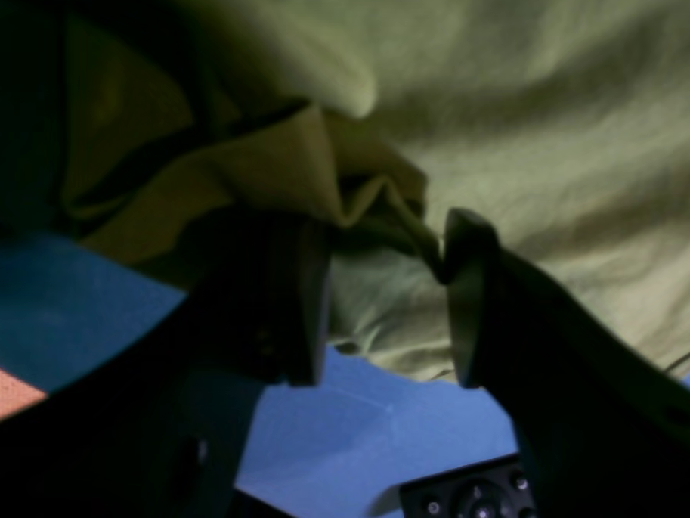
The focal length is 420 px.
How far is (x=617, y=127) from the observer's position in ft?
0.349

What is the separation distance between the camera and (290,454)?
0.179m

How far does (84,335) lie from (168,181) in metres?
0.061

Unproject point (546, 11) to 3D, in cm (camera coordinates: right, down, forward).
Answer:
(4.6, -5.7, 9.1)

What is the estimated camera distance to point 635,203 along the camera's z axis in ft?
0.394

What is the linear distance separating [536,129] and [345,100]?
0.051m

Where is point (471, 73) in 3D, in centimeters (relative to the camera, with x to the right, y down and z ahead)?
(3.1, -4.5, 9.7)

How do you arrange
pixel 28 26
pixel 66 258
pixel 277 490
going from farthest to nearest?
pixel 277 490, pixel 66 258, pixel 28 26

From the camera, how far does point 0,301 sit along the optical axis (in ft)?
0.386

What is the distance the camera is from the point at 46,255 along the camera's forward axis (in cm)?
11.2

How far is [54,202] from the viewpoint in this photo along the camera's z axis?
0.341ft

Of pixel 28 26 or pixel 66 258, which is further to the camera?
pixel 66 258

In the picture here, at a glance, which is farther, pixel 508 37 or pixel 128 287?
pixel 128 287

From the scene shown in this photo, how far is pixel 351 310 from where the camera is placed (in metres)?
0.133

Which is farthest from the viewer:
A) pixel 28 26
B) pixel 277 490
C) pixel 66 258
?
pixel 277 490

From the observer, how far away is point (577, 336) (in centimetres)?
6.5

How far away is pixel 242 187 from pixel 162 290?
0.154 ft

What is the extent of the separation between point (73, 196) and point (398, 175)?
0.077m

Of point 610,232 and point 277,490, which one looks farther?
point 277,490

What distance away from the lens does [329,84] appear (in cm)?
9.3

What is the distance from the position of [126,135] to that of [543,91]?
99 millimetres

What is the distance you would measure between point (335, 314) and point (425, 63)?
7.7cm

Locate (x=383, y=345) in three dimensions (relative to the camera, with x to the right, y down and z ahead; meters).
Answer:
(0.014, 0.029, 0.141)
